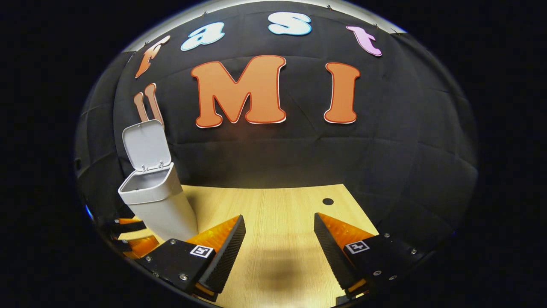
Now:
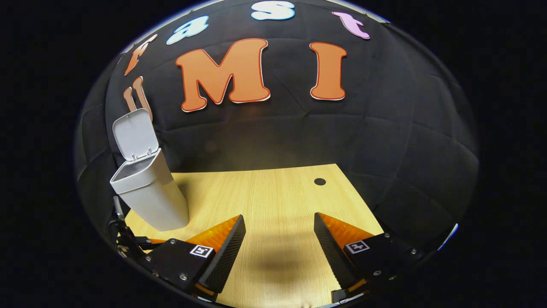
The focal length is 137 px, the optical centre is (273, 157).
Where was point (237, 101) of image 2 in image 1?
[253, 121]
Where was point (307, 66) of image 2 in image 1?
[322, 88]
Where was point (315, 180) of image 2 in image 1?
[323, 200]
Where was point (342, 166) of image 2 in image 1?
[349, 187]
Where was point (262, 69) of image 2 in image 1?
[279, 89]
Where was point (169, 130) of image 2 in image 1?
[181, 144]
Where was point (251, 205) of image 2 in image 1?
[261, 222]
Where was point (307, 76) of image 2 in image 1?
[322, 98]
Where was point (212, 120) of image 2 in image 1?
[226, 138]
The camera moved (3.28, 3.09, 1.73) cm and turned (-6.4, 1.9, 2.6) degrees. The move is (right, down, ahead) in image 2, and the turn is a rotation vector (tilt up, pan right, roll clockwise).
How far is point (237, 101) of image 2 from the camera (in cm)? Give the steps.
Same point in image 1: (253, 121)
Lens distortion: too large to triangulate
Depth by eye ~ 45.9 cm
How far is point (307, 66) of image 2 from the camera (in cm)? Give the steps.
Same point in image 1: (322, 88)
Lens distortion: too large to triangulate
Depth by eye ~ 38.3 cm
